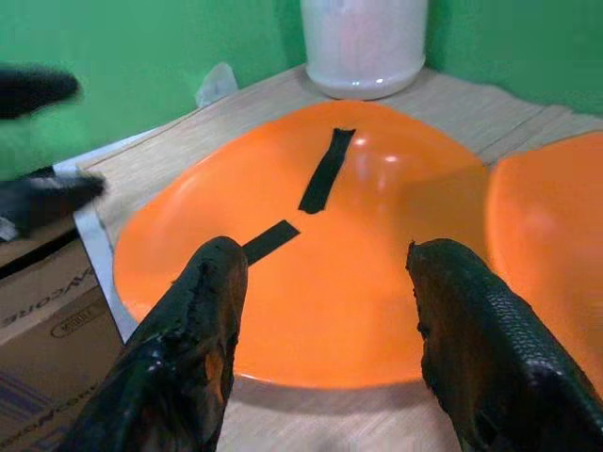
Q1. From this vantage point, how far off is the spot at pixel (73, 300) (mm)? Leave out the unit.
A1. 441

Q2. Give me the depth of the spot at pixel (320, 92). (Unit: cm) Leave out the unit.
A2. 36.5

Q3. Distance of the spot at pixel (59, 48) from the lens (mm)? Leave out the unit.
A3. 298

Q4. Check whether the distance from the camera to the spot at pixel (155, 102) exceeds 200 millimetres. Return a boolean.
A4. True

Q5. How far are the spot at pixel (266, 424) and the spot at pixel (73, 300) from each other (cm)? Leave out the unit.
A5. 37.5

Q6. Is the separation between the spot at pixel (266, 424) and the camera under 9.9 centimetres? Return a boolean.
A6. False

